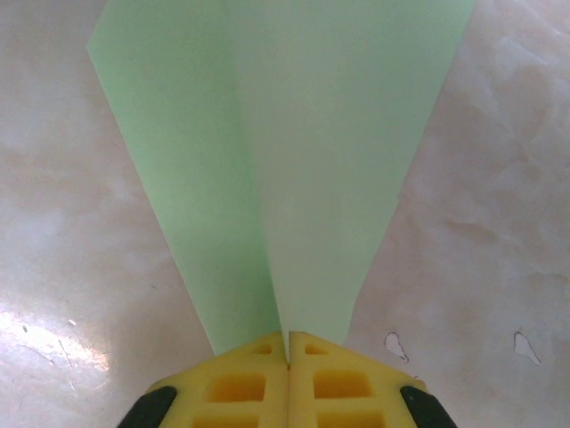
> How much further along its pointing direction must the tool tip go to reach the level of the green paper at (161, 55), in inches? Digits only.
1.4
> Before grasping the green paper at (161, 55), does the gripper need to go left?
Yes.
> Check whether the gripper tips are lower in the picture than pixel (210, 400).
No.
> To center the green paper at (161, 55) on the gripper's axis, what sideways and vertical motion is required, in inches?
1.4 to the left and 2.8 up
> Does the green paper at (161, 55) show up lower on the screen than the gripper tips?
No.
